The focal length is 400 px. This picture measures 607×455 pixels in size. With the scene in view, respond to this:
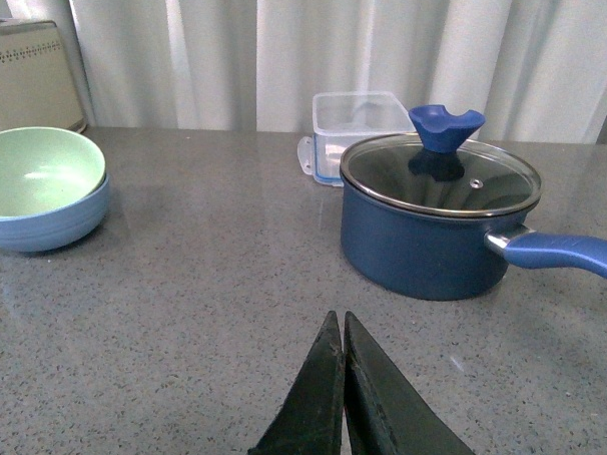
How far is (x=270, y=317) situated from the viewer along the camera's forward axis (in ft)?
1.056

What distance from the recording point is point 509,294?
35.0 cm

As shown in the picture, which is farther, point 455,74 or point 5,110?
point 455,74

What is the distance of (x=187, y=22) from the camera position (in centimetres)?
64.4

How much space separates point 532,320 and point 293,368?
7.84 inches

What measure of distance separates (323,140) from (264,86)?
0.250 metres

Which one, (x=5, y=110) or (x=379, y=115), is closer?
(x=5, y=110)

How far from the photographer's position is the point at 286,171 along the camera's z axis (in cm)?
57.5

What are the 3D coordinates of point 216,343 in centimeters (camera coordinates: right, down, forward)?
(-6.5, 8.7, 29.7)

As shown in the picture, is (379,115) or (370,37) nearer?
(370,37)

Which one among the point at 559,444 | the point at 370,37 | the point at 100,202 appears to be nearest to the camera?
the point at 559,444

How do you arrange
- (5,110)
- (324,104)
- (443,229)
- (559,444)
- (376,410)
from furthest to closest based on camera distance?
(324,104) → (5,110) → (443,229) → (559,444) → (376,410)

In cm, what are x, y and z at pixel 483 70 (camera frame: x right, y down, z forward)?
(28.7, -25.1, 64.0)

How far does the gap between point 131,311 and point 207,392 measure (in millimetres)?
110

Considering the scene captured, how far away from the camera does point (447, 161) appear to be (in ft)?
1.137

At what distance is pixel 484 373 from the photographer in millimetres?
278

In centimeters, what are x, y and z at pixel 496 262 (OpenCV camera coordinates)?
(15.6, 2.8, 32.3)

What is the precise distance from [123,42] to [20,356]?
581 millimetres

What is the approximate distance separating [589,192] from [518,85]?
0.247 meters

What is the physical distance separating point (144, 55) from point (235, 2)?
19.0 centimetres

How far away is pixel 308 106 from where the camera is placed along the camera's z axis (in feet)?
2.361

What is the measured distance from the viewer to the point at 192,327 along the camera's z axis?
31.1 cm

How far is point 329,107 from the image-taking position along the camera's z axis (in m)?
0.695
